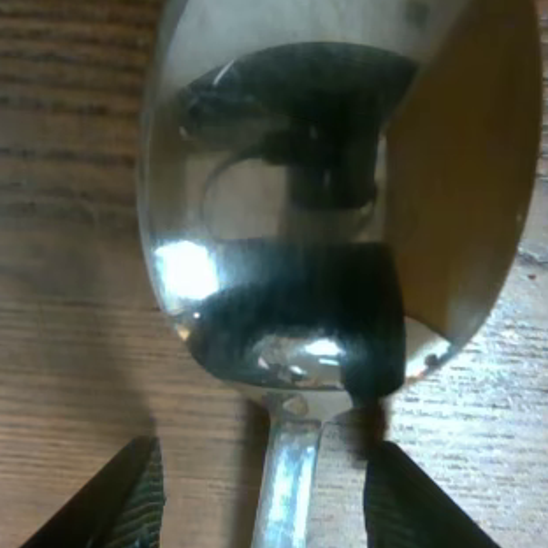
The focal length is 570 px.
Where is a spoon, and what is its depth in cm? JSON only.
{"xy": [345, 93], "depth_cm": 6.3}
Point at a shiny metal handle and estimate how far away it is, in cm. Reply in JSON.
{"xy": [294, 434], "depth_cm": 9.2}
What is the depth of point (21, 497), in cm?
10.7
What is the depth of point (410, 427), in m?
0.096
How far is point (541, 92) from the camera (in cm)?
6.5
